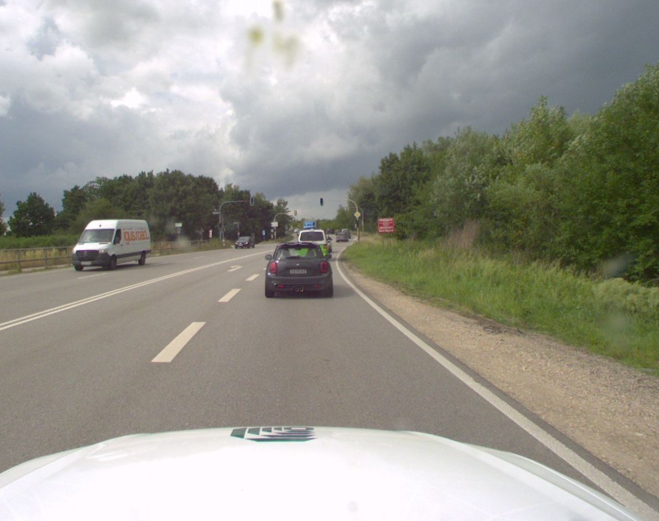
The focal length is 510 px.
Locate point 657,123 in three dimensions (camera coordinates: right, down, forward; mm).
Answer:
(8280, -3522, 14151)

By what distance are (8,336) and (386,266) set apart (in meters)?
17.5

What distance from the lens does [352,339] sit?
765 cm

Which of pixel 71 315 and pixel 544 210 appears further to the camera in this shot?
pixel 544 210

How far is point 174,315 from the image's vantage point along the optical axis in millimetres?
9899

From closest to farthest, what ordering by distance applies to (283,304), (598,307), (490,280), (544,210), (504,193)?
(598,307) < (283,304) < (490,280) < (504,193) < (544,210)

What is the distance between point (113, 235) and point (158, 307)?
17.9 meters

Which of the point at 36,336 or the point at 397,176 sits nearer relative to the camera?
the point at 36,336

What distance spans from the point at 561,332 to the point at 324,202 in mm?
53505

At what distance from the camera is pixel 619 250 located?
1521 cm

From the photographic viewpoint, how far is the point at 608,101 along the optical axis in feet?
53.0

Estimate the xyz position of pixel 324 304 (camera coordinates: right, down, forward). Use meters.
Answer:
(-0.22, 0.96, 11.64)

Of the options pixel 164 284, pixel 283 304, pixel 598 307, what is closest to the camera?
pixel 598 307

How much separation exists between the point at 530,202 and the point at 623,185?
15.9 ft

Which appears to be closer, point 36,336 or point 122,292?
point 36,336

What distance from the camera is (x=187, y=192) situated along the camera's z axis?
2486 inches

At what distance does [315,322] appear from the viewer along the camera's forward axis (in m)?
9.25

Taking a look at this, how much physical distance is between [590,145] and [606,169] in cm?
139

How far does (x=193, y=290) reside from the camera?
1475cm

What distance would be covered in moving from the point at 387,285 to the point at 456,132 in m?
21.0

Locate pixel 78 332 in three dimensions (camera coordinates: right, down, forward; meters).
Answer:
(-4.27, 1.19, 8.12)

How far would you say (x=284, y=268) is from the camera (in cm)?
1228

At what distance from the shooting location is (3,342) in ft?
23.8
